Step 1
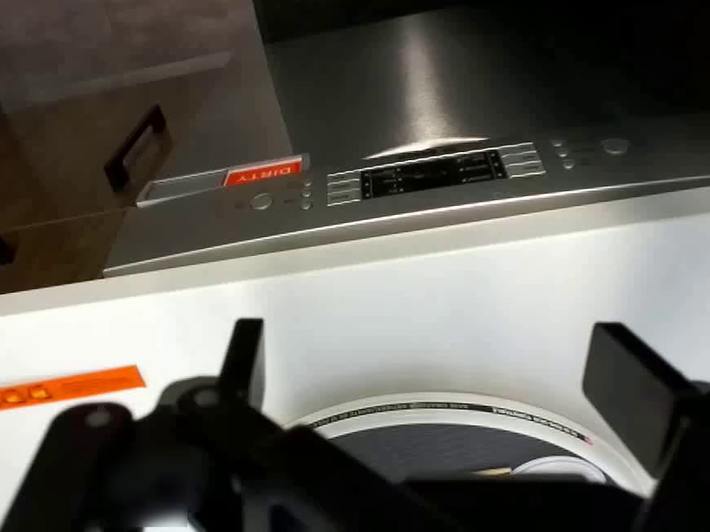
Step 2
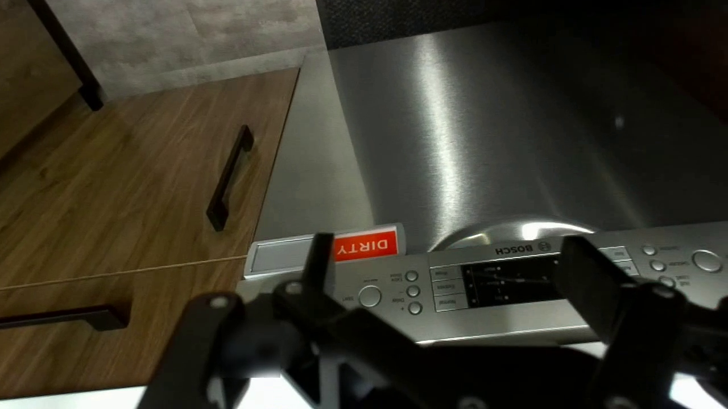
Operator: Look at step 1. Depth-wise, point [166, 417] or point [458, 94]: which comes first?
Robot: Point [166, 417]
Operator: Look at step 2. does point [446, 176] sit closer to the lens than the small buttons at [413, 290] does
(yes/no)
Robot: No
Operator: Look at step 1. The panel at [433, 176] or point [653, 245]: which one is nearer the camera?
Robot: Point [653, 245]
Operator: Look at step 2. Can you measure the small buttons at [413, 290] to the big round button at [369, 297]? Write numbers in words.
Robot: Four centimetres
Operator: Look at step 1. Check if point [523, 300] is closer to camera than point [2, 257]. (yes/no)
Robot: Yes
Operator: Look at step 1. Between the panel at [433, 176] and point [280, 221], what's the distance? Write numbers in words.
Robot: Fourteen centimetres
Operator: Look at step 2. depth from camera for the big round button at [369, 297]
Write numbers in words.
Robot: Forty centimetres
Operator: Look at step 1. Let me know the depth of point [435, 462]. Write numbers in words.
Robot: Fifty-five centimetres
